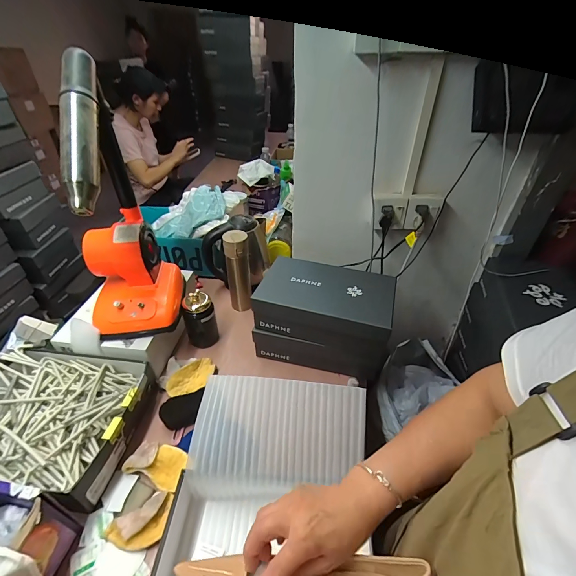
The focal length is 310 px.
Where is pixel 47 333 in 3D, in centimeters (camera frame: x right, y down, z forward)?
(-61.4, 11.6, 80.2)

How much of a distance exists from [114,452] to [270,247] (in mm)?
687

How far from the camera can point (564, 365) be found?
0.263 meters

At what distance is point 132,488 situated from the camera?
565mm

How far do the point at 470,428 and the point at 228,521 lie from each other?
1.378 ft

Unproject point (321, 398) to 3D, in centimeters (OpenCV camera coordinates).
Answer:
(5.4, 17.4, 49.7)

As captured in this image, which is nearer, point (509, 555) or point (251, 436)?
point (509, 555)

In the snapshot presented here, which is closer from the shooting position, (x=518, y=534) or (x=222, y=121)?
(x=518, y=534)

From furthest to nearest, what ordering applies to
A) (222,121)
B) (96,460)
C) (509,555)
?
(222,121)
(96,460)
(509,555)

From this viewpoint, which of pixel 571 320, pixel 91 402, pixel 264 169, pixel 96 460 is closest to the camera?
pixel 571 320

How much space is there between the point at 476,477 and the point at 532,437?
6.0cm

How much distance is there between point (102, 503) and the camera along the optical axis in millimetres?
545

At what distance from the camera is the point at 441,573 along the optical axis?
267 mm

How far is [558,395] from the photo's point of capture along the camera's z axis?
22.5cm

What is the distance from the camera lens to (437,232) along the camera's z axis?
34.93 inches

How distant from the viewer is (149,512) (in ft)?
1.692

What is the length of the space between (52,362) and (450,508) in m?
0.782

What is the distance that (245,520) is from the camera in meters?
0.529

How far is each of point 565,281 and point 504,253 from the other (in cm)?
14.8

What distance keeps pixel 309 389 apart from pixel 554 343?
323 mm

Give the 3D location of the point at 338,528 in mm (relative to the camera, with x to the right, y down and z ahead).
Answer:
(48, 231, 302)

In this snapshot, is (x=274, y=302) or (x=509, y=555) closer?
(x=509, y=555)

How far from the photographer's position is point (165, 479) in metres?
0.572
